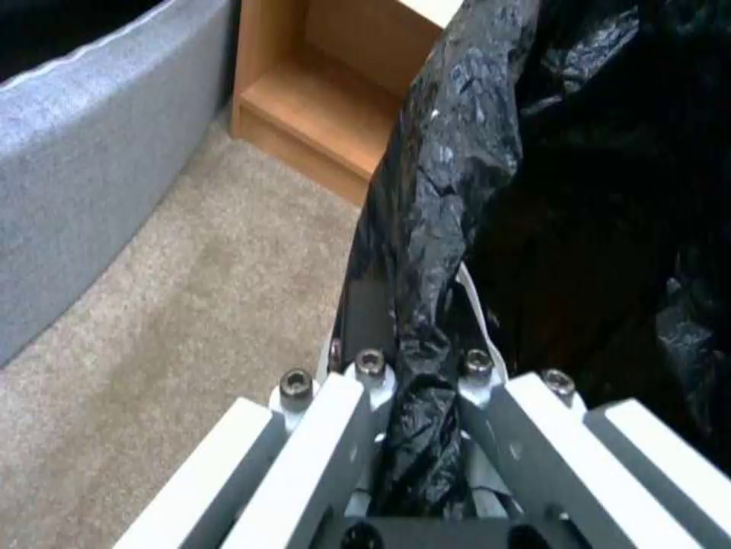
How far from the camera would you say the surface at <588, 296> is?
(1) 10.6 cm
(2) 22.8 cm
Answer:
2
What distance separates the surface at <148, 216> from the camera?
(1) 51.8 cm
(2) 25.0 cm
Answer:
1
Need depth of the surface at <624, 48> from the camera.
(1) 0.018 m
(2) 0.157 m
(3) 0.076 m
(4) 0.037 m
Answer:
2
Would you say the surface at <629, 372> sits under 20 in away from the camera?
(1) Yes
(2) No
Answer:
1
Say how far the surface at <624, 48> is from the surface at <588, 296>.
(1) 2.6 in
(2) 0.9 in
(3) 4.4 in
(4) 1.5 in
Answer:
3
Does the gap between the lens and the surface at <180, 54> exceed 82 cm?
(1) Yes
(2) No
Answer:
2
